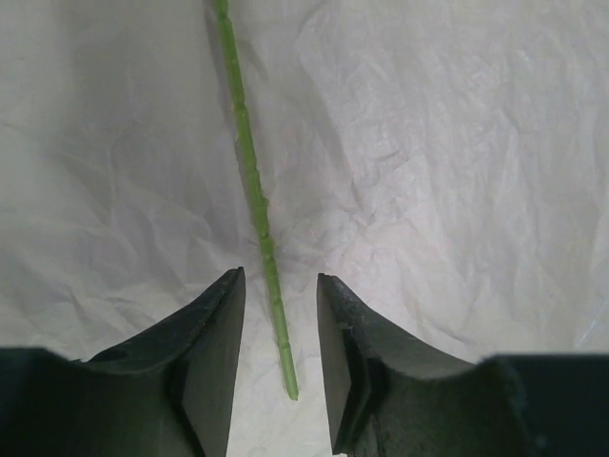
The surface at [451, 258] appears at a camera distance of 6.9 in.
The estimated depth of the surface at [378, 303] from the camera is 6.9 in.
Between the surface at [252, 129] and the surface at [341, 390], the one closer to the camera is the surface at [341, 390].
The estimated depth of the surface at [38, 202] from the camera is 5.4 in.
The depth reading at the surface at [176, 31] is 5.1 in.
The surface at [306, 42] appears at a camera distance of 5.4 in.
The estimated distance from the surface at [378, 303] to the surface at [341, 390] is 3.7 in.
